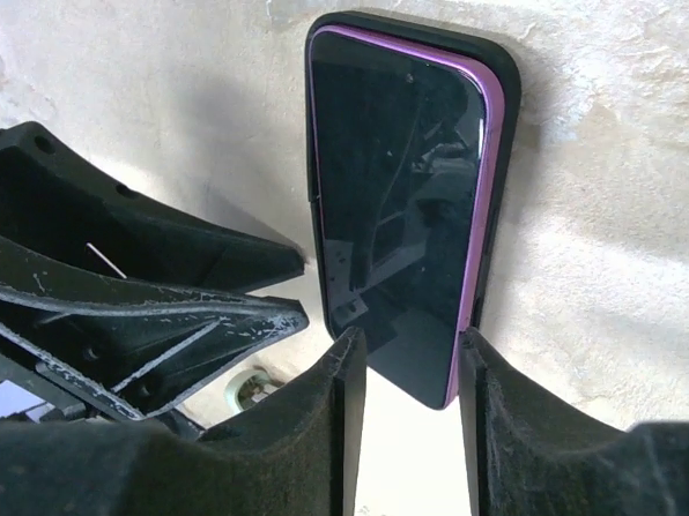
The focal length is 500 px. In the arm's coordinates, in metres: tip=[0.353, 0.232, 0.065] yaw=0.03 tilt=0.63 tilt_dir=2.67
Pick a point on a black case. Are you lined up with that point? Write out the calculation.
Black case: at (457, 43)
Where the gripper would land if lowered straight down: (460, 287)
Gap right in the image ≈ -0.010 m
Gap up in the image ≈ 0.074 m
Image right, in the arm's axes = (cos(yaw), sin(yaw)) = (cos(0.03), sin(0.03)) = (1.000, 0.030)
Image up, in the arm's axes = (-sin(yaw), cos(yaw)) = (-0.030, 1.000)
Move = gap right × image right + gap up × image up = -0.010 × (1.000, 0.030) + 0.074 × (-0.030, 1.000) = (-0.012, 0.074) m
Goal = tip + move = (0.353, 0.232) + (-0.012, 0.074) = (0.341, 0.306) m
Distance to move = √((-0.012)² + 0.074²) = 0.075 m
Lined up (within 0.02 m)? 0.075 ≥ 0.02, so no
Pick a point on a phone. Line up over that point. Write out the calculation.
Phone: at (413, 86)
Where the gripper would land if lowered straight down: (460, 287)
Gap right in the image ≈ -0.018 m
Gap up in the image ≈ 0.064 m
Image right, in the arm's axes = (cos(yaw), sin(yaw)) = (cos(0.03), sin(0.03)) = (1.000, 0.030)
Image up, in the arm's axes = (-sin(yaw), cos(yaw)) = (-0.030, 1.000)
Move = gap right × image right + gap up × image up = -0.018 × (1.000, 0.030) + 0.064 × (-0.030, 1.000) = (-0.020, 0.063) m
Goal = tip + move = (0.353, 0.232) + (-0.020, 0.063) = (0.333, 0.295) m
Distance to move = √((-0.020)² + 0.063²) = 0.066 m
Lined up already (within 0.02 m)? 0.066 ≥ 0.02, so no
